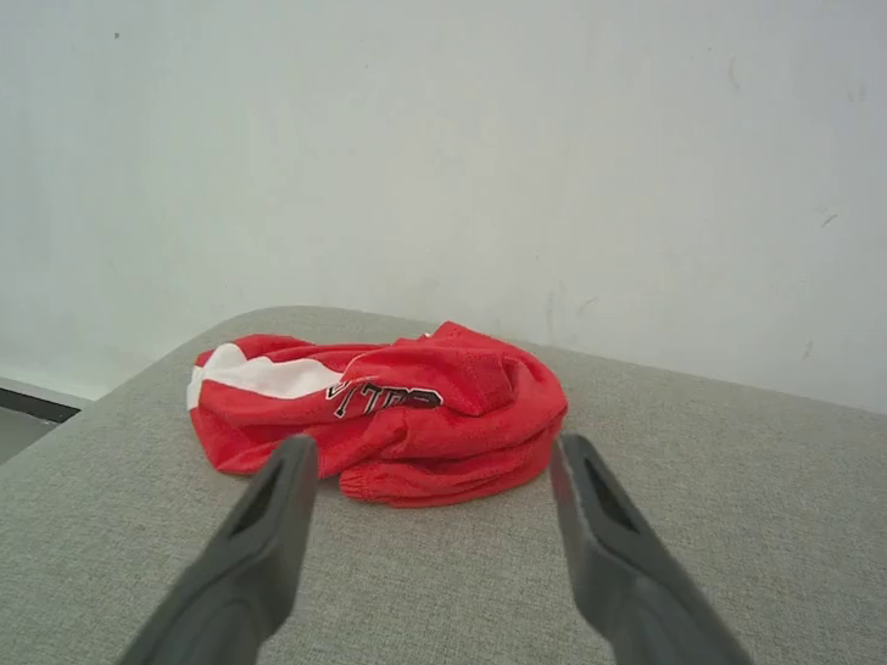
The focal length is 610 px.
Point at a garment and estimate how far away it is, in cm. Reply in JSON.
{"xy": [429, 413], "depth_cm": 29.8}
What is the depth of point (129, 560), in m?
0.286
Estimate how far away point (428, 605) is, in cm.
26.4
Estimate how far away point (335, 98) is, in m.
0.631
